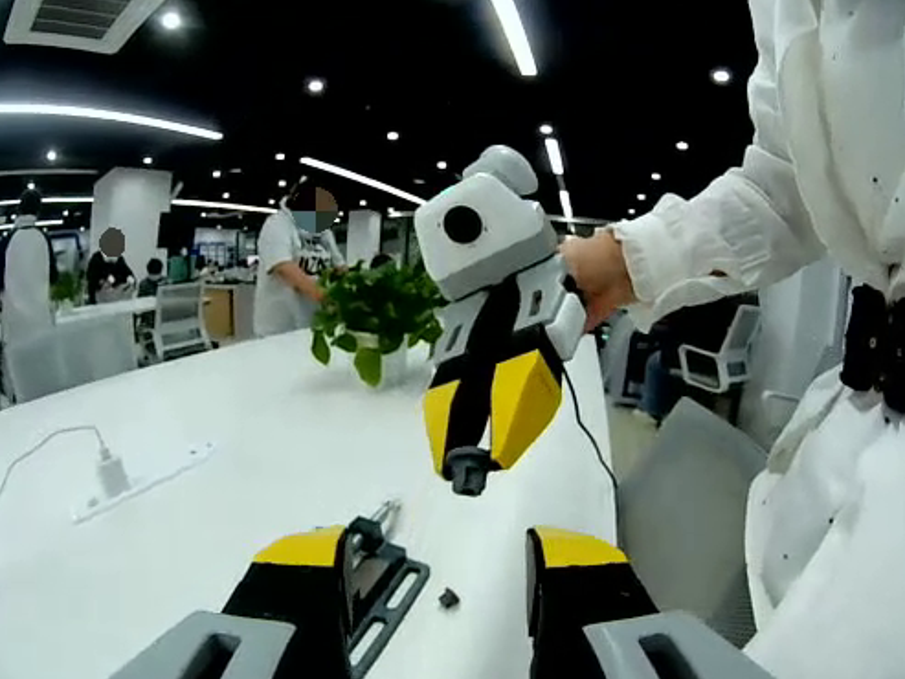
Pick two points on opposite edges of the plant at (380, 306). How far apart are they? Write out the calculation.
Real size: about 27.1 cm
Endpoints: (368, 381), (387, 264)
Size in the image = sqrt((387 - 368)^2 + (381 - 264)^2) = 119 px
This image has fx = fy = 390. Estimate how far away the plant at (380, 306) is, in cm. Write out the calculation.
Depth = focal length * real size / size in the image = 390 * 27.1 / 119 = 88.8 cm
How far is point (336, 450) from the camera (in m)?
0.590
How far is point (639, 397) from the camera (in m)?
2.827
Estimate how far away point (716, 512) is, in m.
0.287
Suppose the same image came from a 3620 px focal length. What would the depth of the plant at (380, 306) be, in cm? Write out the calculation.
Depth = focal length * real size / size in the image = 3620 * 27.1 / 119 = 824.4 cm
